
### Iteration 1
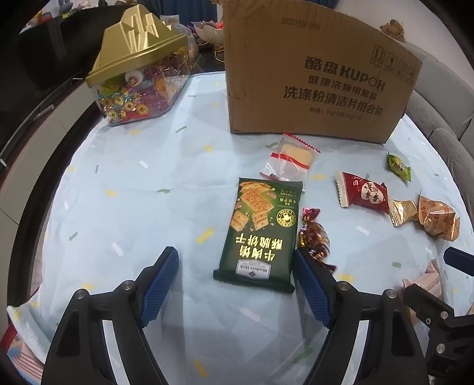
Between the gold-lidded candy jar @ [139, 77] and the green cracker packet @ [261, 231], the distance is 23 centimetres.

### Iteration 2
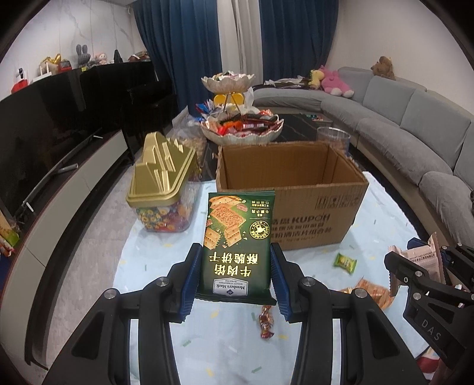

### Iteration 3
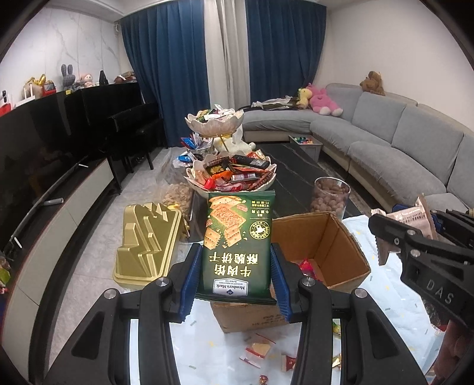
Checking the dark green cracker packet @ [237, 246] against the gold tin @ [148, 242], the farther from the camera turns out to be the gold tin.
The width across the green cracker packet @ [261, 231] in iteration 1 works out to 5 centimetres.
